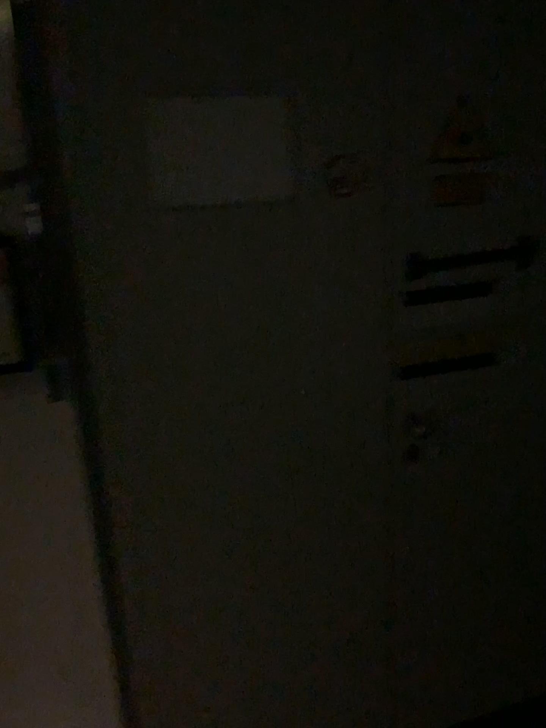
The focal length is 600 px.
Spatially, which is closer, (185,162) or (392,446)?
(185,162)

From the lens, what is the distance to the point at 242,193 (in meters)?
1.27

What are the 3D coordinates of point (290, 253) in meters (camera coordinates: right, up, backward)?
(0.04, 0.23, -1.33)

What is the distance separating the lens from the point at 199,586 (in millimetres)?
1463

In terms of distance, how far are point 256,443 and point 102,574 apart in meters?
0.46

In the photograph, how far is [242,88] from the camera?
1.22m

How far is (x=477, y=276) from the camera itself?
149 cm

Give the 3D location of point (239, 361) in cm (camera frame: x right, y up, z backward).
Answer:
(-7, -1, -136)

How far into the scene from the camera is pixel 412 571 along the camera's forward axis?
165 centimetres

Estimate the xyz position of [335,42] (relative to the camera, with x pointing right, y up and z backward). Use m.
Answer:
(0.13, 0.65, -1.25)

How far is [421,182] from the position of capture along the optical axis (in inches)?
54.3

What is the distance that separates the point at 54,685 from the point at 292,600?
60cm

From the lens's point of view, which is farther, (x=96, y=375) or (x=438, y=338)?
(x=438, y=338)

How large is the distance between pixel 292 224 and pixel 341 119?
0.24m

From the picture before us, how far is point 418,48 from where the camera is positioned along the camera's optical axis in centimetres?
130

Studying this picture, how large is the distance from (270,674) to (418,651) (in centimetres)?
44

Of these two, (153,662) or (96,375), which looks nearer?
(96,375)

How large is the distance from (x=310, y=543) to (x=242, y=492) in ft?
0.79

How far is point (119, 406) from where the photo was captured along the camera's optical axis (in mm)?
1303

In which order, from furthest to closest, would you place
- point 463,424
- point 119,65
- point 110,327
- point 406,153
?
point 463,424 > point 406,153 > point 110,327 > point 119,65

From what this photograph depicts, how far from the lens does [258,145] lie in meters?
1.25

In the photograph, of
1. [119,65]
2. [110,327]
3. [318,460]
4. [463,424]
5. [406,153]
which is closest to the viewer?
[119,65]

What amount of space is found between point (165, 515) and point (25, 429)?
14.4 inches
